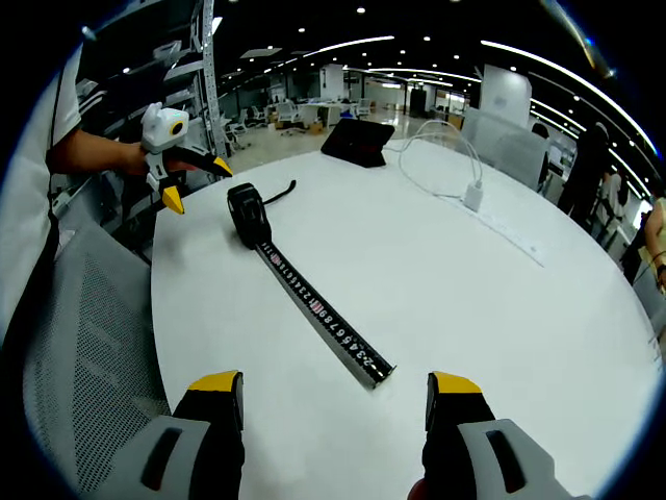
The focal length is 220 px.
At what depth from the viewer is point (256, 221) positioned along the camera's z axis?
0.288 metres

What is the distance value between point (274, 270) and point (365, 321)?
0.133m

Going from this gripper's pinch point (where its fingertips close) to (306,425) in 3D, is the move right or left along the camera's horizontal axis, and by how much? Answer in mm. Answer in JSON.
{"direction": "left", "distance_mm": 29}

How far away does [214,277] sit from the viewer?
0.893 feet

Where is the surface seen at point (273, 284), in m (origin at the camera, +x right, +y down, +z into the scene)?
(-0.077, 0.024, 0.263)

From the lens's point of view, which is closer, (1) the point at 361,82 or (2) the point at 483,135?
(2) the point at 483,135

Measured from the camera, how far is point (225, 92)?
3.619 meters

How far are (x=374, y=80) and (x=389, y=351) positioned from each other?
253.47 inches

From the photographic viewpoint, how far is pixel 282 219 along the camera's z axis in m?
0.369

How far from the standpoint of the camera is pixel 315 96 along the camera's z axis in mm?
4572

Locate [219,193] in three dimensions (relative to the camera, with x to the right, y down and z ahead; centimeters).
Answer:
(-29.3, -18.1, 47.6)

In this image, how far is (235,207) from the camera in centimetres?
27.9

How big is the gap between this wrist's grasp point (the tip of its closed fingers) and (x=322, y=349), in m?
0.082

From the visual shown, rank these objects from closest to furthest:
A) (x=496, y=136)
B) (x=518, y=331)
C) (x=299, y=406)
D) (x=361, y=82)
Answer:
(x=299, y=406) → (x=518, y=331) → (x=496, y=136) → (x=361, y=82)

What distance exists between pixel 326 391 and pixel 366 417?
0.043 meters

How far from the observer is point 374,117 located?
4261 mm

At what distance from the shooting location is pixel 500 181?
564 mm

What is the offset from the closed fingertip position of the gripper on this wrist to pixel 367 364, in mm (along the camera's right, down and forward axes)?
(24, 26, 55)

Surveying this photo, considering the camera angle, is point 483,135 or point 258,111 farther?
point 258,111

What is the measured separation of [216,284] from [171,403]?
16.6 cm

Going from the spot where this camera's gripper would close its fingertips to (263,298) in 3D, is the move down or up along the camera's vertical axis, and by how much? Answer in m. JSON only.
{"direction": "up", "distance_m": 0.023}

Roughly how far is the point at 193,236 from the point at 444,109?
6.230 metres

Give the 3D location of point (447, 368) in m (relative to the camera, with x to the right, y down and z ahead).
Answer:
(0.111, 0.102, 0.182)

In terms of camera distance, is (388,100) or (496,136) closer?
(496,136)

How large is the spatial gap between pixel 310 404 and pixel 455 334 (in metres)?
0.165

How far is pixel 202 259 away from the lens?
0.299 metres

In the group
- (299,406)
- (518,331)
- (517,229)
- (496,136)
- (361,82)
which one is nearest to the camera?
(299,406)
